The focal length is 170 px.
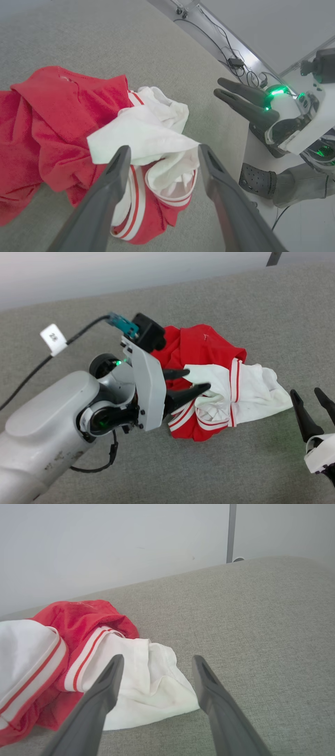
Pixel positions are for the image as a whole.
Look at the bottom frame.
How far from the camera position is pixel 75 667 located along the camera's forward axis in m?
0.172

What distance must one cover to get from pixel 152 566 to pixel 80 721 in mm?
519

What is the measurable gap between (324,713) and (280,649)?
70mm

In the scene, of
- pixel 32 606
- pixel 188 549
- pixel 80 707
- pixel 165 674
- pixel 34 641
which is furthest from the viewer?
pixel 32 606

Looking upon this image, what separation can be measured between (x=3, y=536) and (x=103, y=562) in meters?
0.272

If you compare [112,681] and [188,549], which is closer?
[112,681]

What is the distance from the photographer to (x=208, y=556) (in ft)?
1.721

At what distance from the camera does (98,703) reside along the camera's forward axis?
0.238 ft

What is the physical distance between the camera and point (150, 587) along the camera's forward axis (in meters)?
0.346

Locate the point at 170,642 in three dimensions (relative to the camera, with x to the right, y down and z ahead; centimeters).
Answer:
(0.5, 1.7, 23.1)

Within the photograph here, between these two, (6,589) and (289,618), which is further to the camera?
(6,589)

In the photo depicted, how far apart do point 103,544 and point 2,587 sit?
0.378 m

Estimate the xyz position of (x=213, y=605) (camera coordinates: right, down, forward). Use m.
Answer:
(0.070, -0.037, 0.271)

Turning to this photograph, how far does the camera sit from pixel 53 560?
1.585 feet

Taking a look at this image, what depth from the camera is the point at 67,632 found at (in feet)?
0.648

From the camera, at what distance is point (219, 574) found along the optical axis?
343 millimetres

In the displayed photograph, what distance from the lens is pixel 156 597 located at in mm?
313
